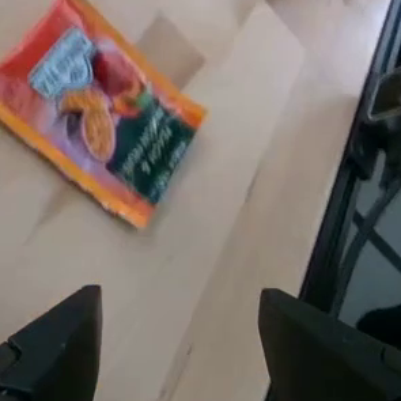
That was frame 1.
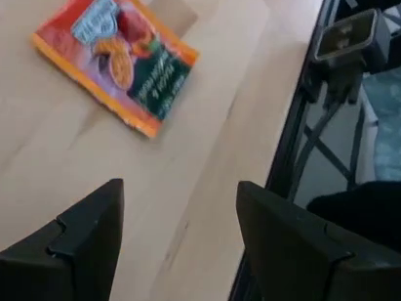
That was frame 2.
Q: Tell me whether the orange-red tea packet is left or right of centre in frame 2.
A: Left.
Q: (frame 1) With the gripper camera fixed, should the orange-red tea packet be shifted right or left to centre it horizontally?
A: Right.
